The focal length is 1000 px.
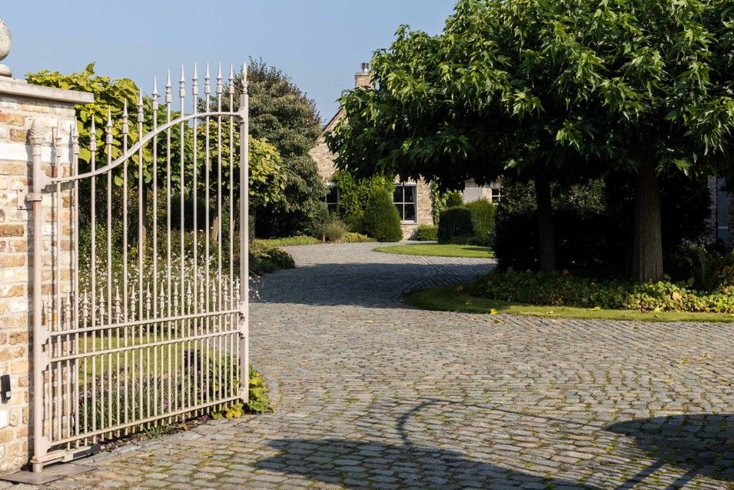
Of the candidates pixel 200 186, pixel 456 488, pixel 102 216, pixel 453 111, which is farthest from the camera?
pixel 200 186

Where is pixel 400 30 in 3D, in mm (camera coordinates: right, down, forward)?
(571, -3607, 16784)

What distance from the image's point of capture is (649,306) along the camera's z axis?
1550cm

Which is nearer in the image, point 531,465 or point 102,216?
point 531,465

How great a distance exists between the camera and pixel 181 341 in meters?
7.47

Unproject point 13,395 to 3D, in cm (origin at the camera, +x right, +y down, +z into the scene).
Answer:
(-223, 95, 641)

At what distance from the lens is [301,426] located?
776 cm

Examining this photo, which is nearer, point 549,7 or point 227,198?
point 549,7

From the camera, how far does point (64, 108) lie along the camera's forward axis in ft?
22.3

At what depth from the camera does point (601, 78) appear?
13566mm

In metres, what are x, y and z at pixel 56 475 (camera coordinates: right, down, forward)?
(-1.94, 1.44, 6.36)

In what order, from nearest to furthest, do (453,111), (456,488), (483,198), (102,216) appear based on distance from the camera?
(456,488) → (102,216) → (453,111) → (483,198)

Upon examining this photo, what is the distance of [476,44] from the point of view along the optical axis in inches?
595

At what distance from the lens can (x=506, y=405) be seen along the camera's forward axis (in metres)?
8.47

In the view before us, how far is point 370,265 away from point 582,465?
20.0m

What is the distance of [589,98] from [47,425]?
9538mm

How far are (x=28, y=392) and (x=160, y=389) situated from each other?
1.19 meters

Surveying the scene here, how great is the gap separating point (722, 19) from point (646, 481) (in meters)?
9.91

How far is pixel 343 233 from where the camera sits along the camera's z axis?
39.8 meters

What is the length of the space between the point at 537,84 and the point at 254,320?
17.8 feet

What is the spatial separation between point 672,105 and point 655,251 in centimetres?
328

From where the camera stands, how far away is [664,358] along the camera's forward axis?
11026 millimetres

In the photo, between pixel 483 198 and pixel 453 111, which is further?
pixel 483 198
